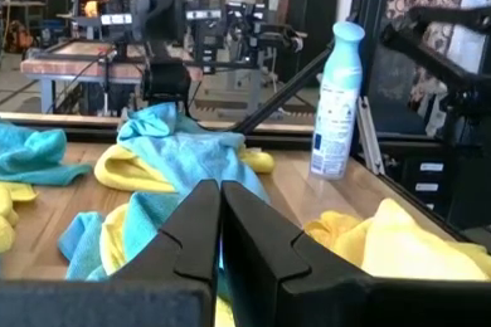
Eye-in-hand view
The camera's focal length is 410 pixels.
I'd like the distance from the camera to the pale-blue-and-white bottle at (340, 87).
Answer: 61.4 centimetres
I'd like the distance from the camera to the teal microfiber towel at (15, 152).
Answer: 58.0 centimetres
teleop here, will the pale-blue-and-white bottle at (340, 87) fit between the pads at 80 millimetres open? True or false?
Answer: true
